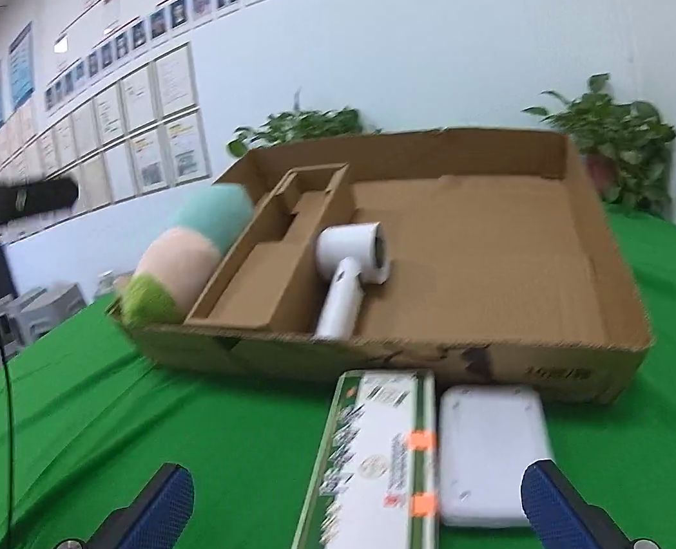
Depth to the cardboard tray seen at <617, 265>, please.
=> 25.9 cm
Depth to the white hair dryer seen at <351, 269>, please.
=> 35.3 cm
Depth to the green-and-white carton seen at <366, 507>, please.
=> 15.8 cm
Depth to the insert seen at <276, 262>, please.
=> 38.0 cm
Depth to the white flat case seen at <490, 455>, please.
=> 19.1 cm
